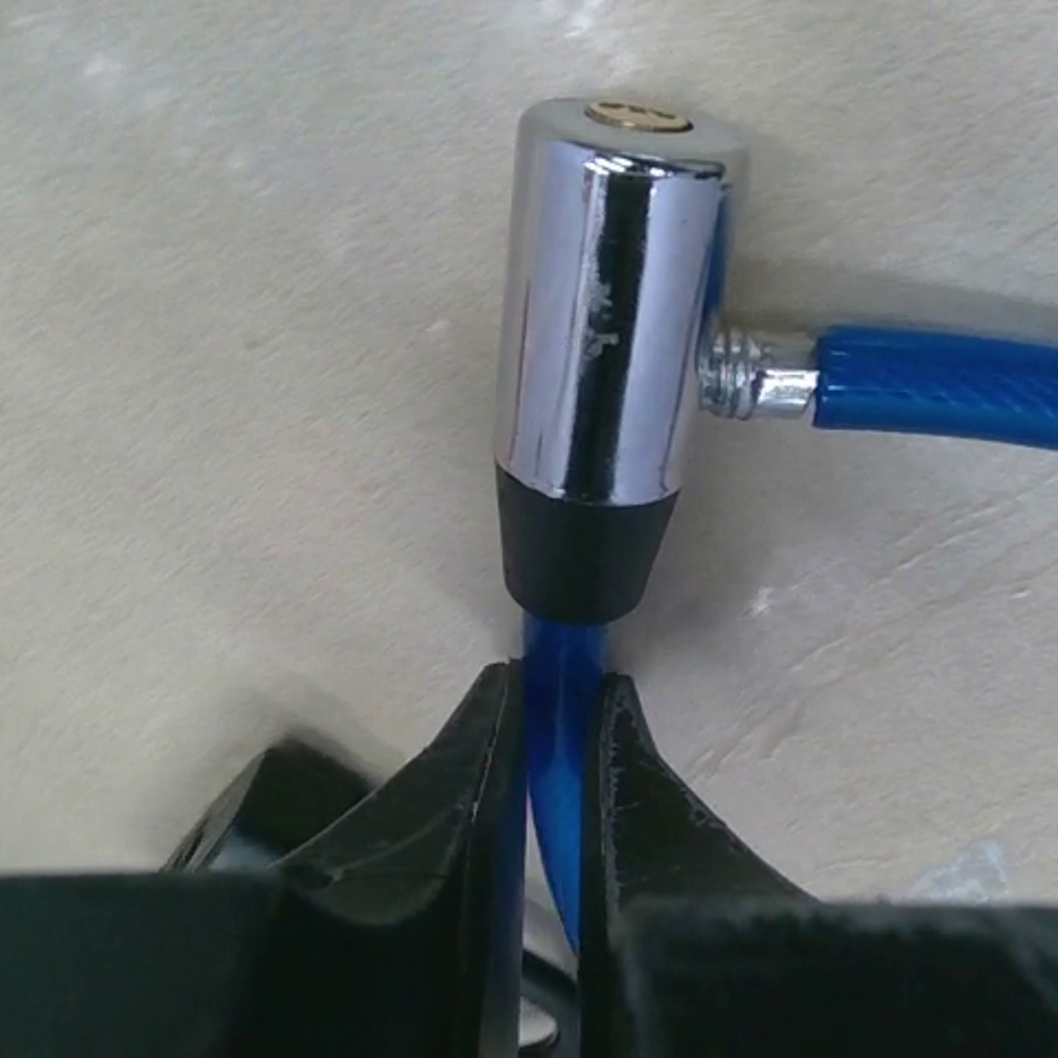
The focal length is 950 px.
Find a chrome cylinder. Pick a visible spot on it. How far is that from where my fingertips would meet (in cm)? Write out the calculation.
Where the fingertips would meet: at (563, 693), depth ≈ 14.8 cm
Chrome cylinder: at (629, 170), depth ≈ 9.1 cm
Ahead = object depth − fingertip depth = 9.1 − 14.8 = -5.7 cm
Right of the fingertips ≈ 0.9 cm
Down from the fingertips ≈ -6.0 cm
Distance = √(ahead² + right² + down²) = √((-5.7)² + 0.9² + (-6.0)²) = 8.3 cm
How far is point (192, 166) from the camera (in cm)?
12.2
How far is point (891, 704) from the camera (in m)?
0.152
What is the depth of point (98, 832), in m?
0.189
